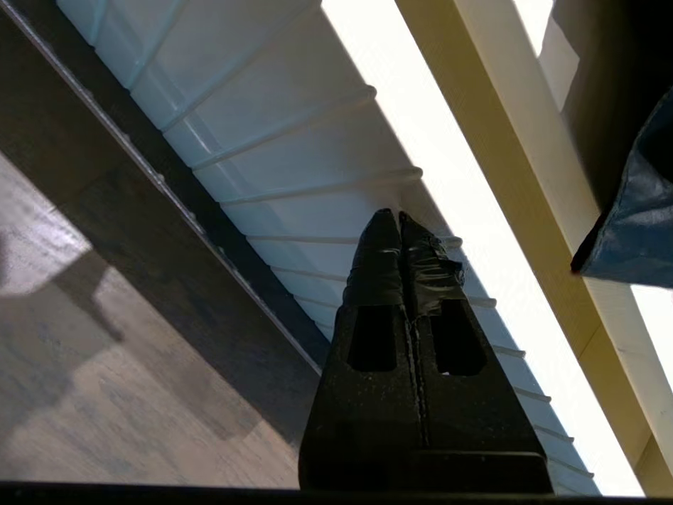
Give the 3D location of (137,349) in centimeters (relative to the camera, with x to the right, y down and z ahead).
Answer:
(-19.1, 9.4, 44.8)

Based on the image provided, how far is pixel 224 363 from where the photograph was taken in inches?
19.36

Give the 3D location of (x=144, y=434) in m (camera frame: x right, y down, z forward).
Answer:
(-0.187, 0.178, 0.453)

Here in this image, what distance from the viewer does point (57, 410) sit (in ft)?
1.367

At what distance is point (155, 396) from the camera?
457mm

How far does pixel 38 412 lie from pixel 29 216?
0.171 meters

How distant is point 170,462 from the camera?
0.466m

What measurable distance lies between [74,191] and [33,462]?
0.241 meters

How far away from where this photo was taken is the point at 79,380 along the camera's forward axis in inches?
16.70

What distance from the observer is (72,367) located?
42.2cm

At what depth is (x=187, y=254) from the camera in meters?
0.470

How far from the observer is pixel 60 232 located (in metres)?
0.414

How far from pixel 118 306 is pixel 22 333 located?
0.253 ft

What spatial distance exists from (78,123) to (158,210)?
10.1cm

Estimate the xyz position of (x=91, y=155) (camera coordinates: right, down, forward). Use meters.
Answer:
(-0.222, -0.088, 0.424)

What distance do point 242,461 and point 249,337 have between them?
0.137 metres

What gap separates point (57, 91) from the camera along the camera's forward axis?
1.345 ft

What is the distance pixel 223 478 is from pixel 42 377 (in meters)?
0.208
